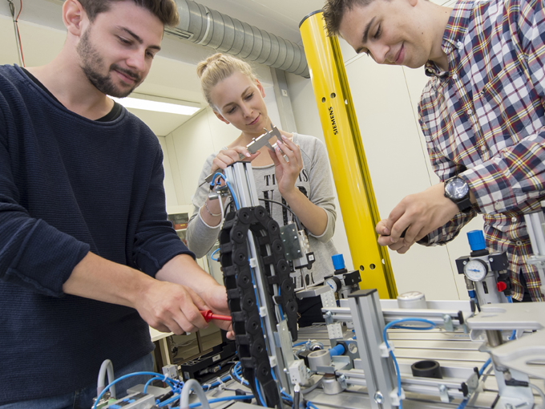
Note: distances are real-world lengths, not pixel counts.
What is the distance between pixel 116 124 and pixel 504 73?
1.22m

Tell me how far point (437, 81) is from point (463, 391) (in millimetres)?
1090

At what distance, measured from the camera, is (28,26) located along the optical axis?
289cm

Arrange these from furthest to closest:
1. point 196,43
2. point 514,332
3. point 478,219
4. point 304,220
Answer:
point 196,43
point 478,219
point 304,220
point 514,332

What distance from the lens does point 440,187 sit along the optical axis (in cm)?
98

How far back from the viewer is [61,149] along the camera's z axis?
1.19 metres

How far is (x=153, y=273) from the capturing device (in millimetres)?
1297

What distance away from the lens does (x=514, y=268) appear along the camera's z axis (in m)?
1.13

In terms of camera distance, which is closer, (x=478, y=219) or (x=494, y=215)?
(x=494, y=215)

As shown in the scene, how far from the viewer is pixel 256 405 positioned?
0.81 meters

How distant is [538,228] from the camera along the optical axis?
0.67 m

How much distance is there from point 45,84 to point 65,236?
0.56 metres

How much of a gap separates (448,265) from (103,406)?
2.86 meters

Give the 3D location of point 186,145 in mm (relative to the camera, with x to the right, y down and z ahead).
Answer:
(-1112, -784, 5344)

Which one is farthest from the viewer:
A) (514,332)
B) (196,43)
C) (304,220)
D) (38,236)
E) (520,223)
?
(196,43)

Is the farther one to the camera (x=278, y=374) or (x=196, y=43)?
(x=196, y=43)

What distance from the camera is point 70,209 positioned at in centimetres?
114

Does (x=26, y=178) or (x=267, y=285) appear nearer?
(x=267, y=285)

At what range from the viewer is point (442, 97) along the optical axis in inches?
52.1

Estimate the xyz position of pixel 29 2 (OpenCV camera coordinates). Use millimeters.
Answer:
(-1662, -1398, 2913)

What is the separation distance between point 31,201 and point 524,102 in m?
1.39

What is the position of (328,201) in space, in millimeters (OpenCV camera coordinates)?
(294, -12, 1915)

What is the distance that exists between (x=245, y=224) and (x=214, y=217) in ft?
3.03
